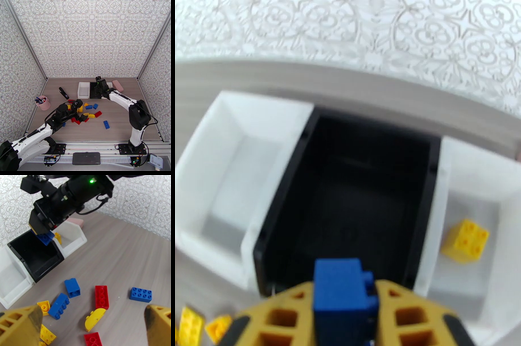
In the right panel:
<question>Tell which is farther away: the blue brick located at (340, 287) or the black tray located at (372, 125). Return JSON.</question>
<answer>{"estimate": "black tray"}</answer>
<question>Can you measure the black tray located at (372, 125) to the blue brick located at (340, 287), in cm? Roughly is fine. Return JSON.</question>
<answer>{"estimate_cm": 15}</answer>
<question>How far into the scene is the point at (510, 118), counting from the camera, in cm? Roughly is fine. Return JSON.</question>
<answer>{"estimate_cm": 31}</answer>
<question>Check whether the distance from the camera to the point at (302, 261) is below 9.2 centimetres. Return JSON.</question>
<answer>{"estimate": false}</answer>
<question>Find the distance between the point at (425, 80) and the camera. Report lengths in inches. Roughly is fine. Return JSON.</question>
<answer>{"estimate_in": 14}</answer>
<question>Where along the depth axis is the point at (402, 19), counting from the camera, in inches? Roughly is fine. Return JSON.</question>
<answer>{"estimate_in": 11}</answer>
